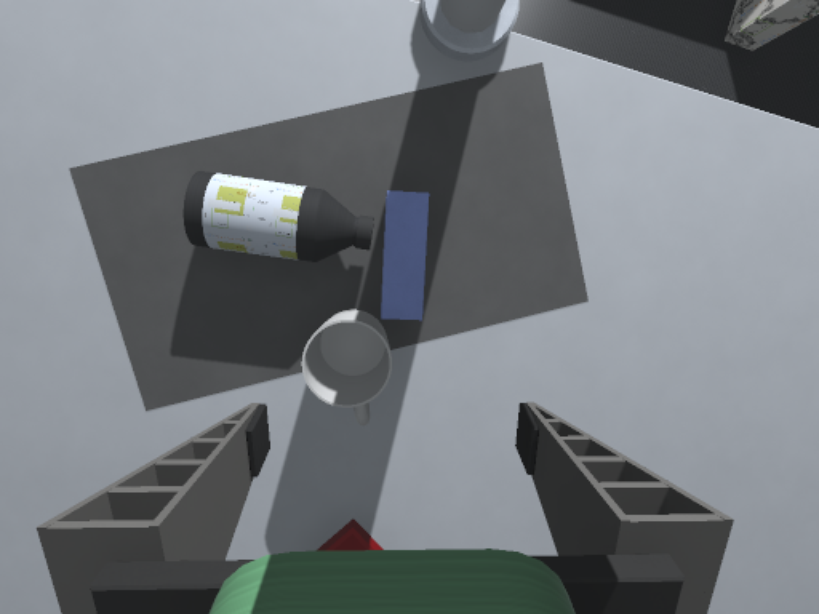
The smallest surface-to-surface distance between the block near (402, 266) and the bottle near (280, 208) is 10 millimetres.
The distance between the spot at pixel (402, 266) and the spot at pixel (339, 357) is 121 millimetres.
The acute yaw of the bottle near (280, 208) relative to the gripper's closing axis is 8 degrees.
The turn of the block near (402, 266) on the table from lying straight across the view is 87 degrees.
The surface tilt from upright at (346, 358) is 90 degrees.
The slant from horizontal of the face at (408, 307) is 0 degrees.
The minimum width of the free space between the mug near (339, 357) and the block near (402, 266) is 7 millimetres.
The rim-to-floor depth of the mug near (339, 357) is 87 millimetres.
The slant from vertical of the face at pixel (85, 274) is 90 degrees.
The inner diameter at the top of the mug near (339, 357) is 68 millimetres.
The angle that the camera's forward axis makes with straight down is 7 degrees.
